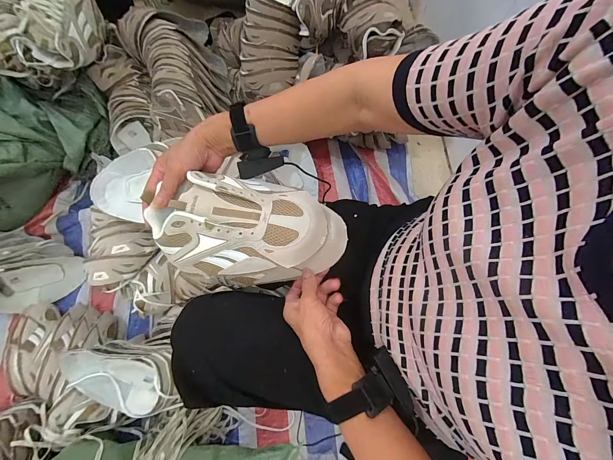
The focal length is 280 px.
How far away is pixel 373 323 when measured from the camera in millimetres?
372

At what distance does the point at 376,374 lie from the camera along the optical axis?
327 mm

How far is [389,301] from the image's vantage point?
341 millimetres

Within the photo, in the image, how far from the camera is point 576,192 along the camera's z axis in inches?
6.71

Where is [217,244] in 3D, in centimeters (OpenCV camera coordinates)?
(-11.3, 1.9, 35.7)

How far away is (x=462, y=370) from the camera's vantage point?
207mm

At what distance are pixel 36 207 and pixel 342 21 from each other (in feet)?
3.362

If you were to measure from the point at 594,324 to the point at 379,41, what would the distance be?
0.752 m

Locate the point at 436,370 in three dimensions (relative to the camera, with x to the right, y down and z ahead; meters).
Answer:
(0.108, 0.117, 0.232)

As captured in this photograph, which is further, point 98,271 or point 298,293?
point 98,271

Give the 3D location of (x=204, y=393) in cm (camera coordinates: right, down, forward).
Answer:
(-13.1, 21.2, 36.3)

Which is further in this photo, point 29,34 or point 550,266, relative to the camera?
point 29,34

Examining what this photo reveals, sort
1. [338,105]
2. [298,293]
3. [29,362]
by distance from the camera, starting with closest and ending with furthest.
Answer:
[338,105] < [298,293] < [29,362]

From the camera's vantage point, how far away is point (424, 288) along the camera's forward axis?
27.7cm

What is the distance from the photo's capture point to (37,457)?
0.567 m

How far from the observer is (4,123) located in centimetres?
71.7

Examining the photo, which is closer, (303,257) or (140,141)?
(303,257)

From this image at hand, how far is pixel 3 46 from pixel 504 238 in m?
1.010

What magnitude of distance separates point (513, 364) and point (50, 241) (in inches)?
42.27

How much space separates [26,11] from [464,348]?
3.290 ft

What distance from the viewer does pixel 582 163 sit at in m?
0.170

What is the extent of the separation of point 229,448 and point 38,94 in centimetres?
107.7

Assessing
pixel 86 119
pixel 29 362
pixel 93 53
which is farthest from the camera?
pixel 86 119
